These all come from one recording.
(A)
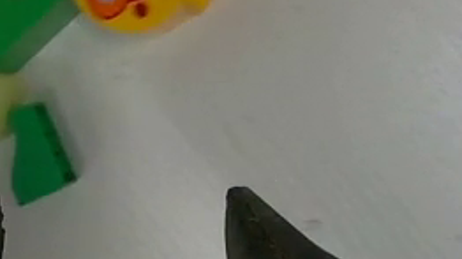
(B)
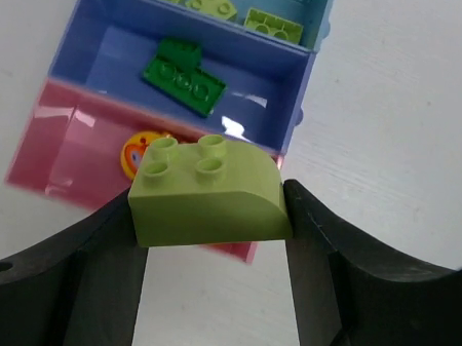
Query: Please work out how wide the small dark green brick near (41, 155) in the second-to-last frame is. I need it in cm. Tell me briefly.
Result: Around 1.9 centimeters, I'd say.
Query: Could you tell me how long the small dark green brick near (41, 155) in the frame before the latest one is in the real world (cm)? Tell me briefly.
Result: Around 3.2 centimeters, longest side.
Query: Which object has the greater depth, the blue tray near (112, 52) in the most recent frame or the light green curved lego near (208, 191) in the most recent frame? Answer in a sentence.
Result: The more distant is the blue tray.
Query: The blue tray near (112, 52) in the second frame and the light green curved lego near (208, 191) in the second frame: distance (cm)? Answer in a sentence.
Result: The distance is about 25.8 centimeters.
